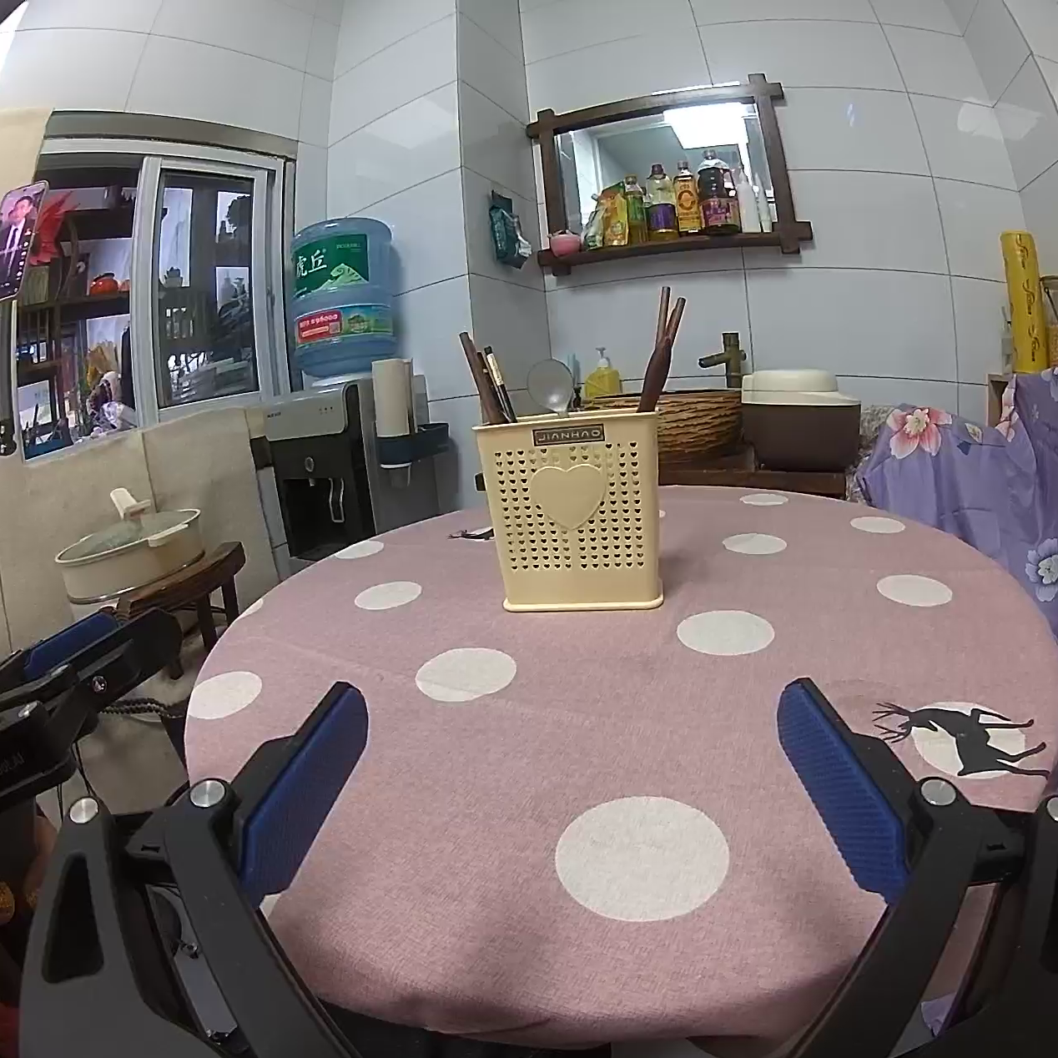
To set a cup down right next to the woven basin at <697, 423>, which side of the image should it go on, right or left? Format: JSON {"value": "right"}
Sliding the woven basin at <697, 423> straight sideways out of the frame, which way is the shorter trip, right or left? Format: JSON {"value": "right"}
